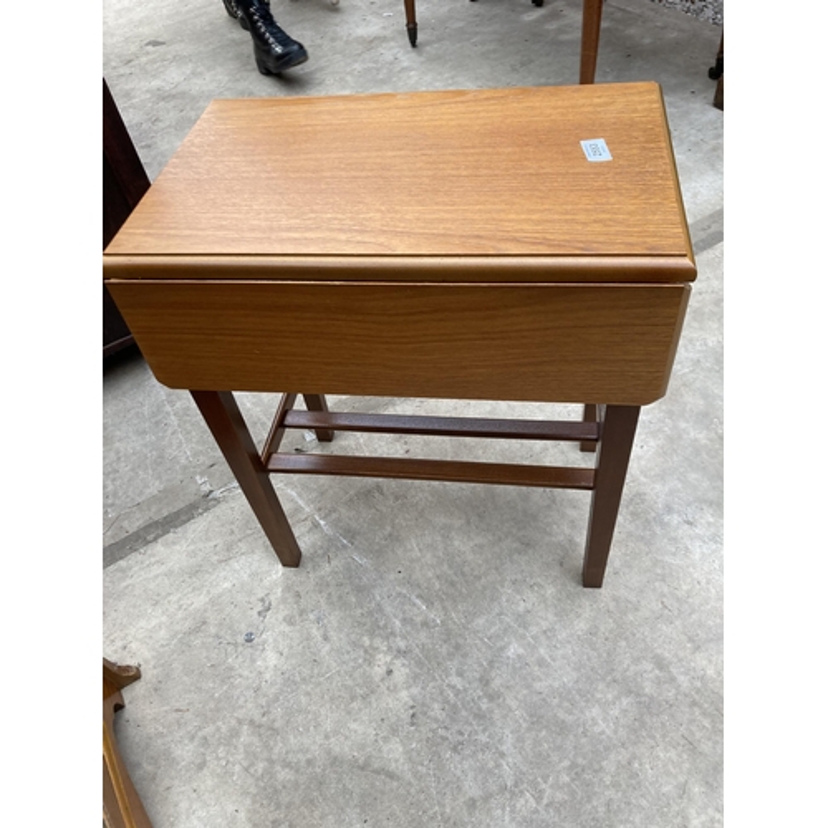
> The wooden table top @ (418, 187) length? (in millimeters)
540 mm
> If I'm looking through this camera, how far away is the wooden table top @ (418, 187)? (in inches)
38.9 in
